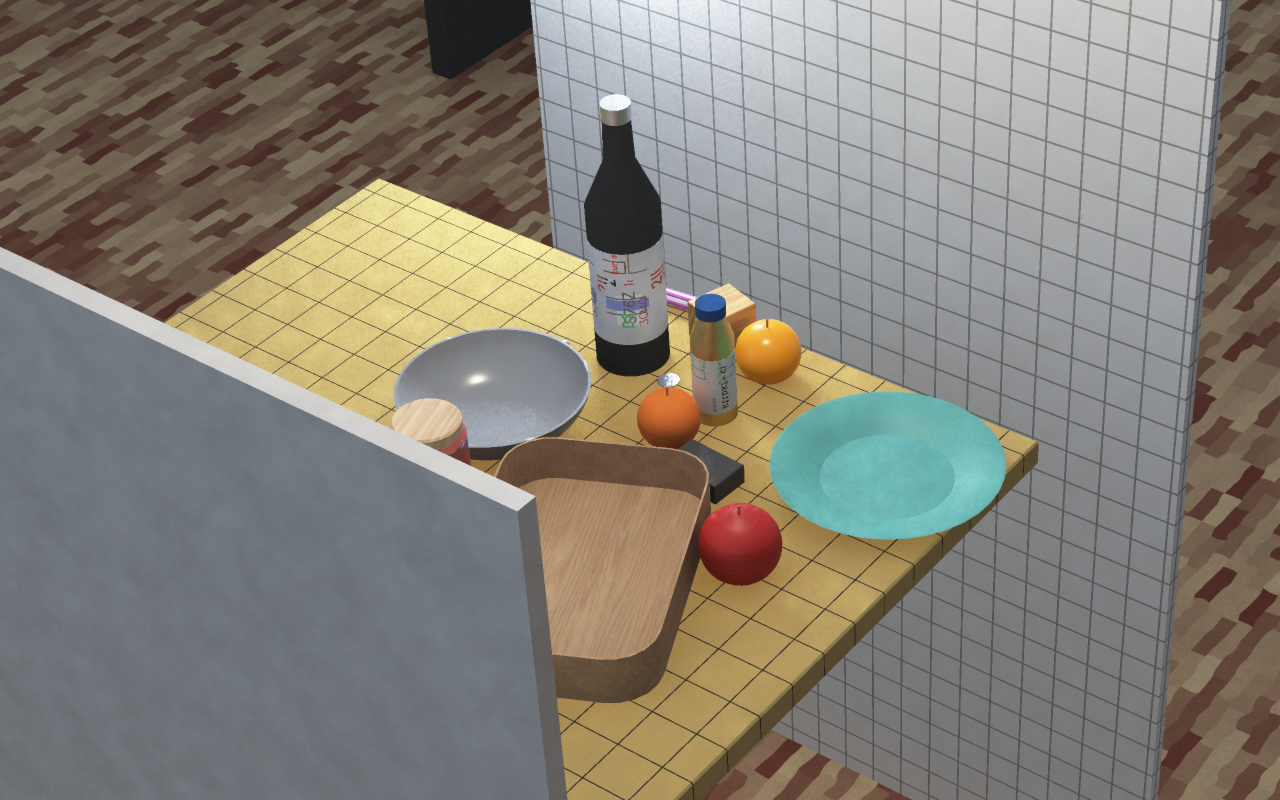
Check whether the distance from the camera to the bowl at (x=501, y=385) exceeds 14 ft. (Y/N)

N

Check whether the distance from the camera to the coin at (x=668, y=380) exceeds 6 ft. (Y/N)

Y

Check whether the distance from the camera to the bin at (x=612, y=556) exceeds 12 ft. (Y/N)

N

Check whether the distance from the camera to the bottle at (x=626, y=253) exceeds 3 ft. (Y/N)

Y

